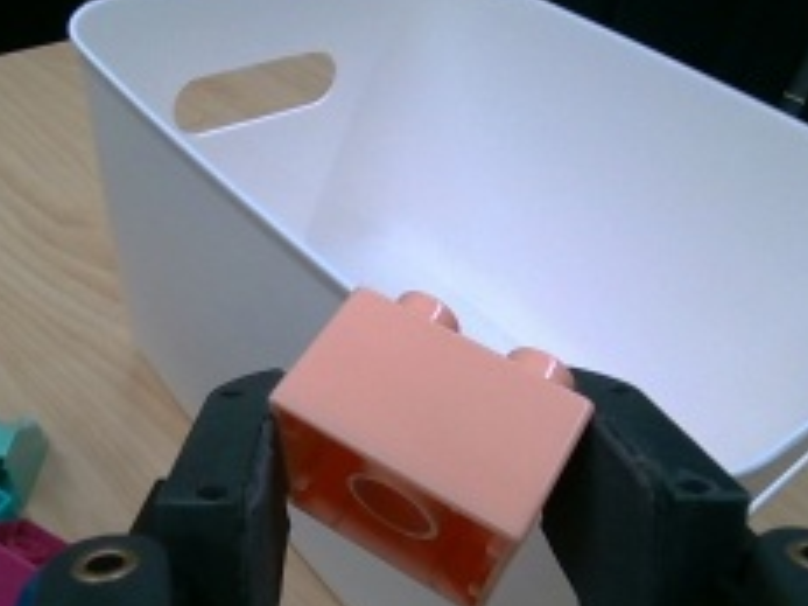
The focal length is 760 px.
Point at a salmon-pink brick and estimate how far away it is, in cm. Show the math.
Location: (431, 436)
Endpoints: (302, 358), (541, 504)
Size in pixels = sqrt((541 - 302)^2 + (504 - 358)^2) = 280 px
Physical size: about 3.2 cm
Distance = focal length * physical size / size in pixels = 760 * 3.2 / 280 = 8.7 cm
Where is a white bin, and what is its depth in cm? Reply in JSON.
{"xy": [596, 253], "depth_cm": 32.7}
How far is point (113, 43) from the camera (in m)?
0.270
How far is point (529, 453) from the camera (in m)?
0.084
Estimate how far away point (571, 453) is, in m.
0.092
